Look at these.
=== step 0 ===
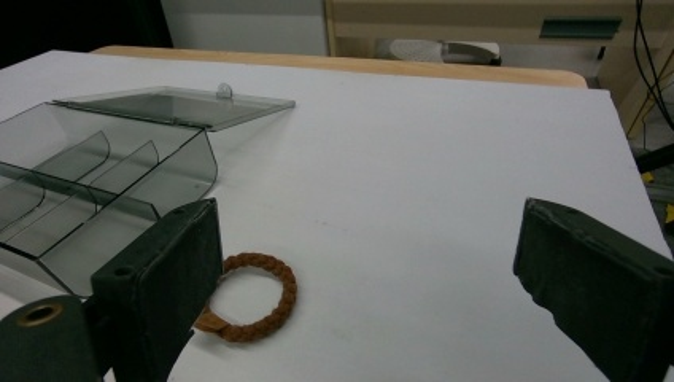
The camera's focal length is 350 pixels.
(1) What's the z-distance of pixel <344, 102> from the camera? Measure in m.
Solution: It's about 0.35 meters away.
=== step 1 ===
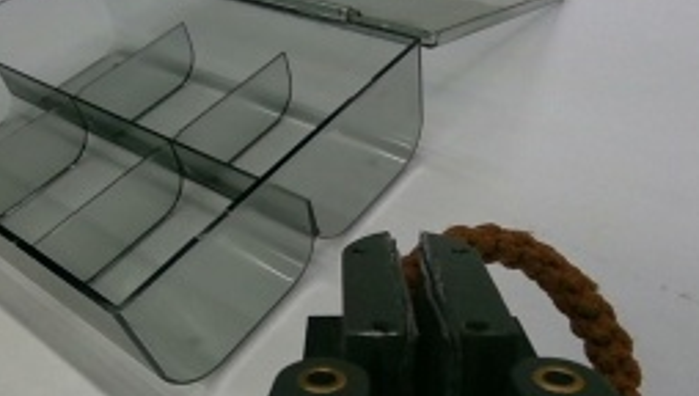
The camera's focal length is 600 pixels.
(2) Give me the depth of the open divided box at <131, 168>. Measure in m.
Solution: Estimated at 0.23 meters.
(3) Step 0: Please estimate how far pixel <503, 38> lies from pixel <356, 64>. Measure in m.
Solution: I'd say 1.03 meters.
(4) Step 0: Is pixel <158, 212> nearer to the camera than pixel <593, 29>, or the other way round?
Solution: Closer: pixel <158, 212>
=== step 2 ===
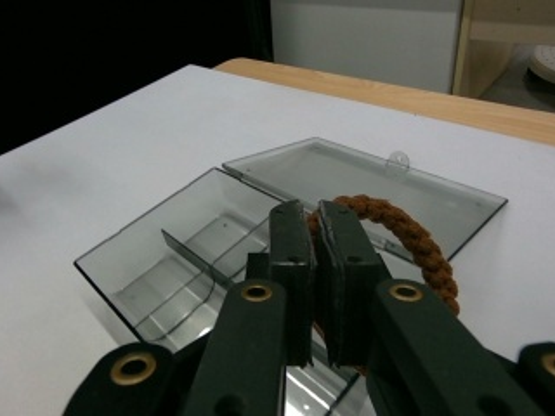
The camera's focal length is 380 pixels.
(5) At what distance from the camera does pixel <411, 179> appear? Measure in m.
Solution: That's 0.31 meters.
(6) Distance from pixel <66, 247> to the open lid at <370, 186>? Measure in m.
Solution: My estimate is 0.26 meters.
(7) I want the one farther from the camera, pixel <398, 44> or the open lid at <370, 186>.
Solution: pixel <398, 44>
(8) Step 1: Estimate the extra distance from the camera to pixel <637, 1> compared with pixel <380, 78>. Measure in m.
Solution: It's 0.10 meters farther away.
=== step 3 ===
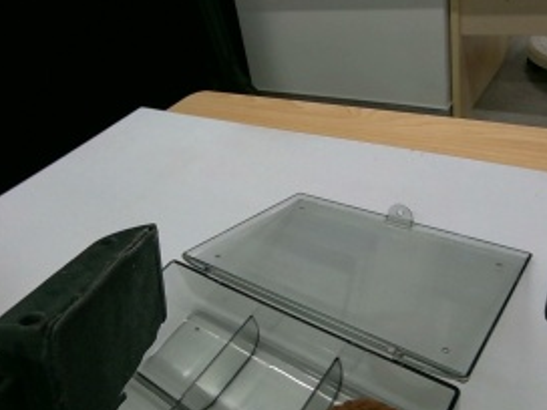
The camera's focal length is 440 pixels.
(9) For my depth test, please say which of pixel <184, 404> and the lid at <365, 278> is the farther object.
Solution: The farther one is the lid at <365, 278>.
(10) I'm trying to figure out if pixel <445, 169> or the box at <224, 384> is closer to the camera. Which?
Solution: That would be the box at <224, 384>.
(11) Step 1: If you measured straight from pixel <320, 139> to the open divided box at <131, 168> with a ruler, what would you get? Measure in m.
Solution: approx 0.10 meters
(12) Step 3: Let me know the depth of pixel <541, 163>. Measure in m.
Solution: It's roughly 0.35 meters from the lens.
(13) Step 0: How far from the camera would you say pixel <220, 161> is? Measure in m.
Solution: Approximately 0.29 meters.
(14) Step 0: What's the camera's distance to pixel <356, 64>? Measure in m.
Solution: 0.48 meters.
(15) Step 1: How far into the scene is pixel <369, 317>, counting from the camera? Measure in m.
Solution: Approximately 0.08 meters.
